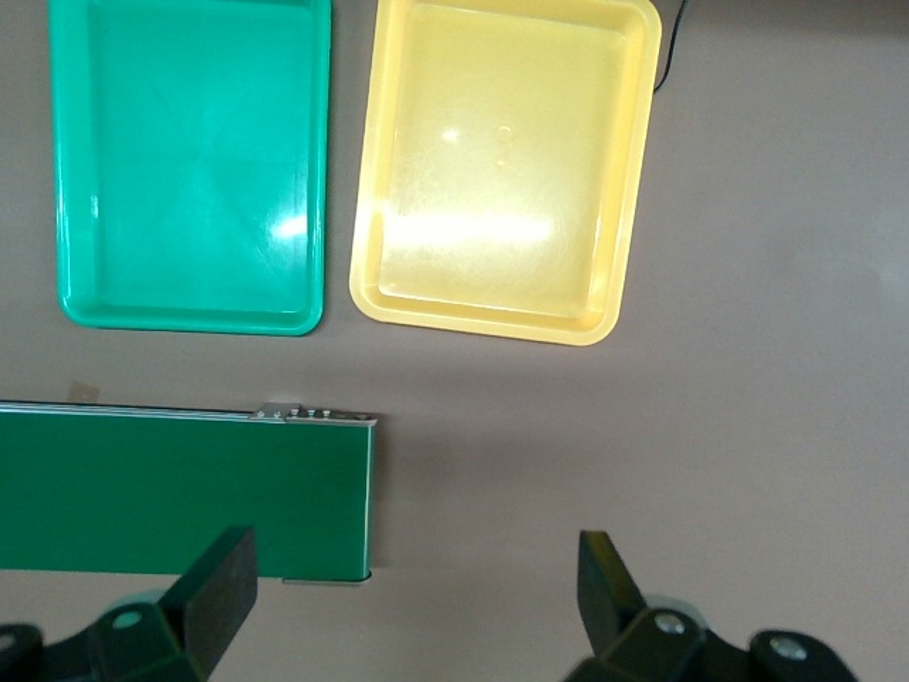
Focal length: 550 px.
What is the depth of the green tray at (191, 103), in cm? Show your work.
Real size ≈ 25.1 cm
Opposite edges: (56, 167), (324, 167)
Size in pixels = 324 − 56 = 268 px
Depth = focal length × real size / size in pixels = 550 × 25.1 / 268 = 51.5 cm
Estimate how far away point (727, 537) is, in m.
0.600
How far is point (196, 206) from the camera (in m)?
0.541
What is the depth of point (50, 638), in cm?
58.4
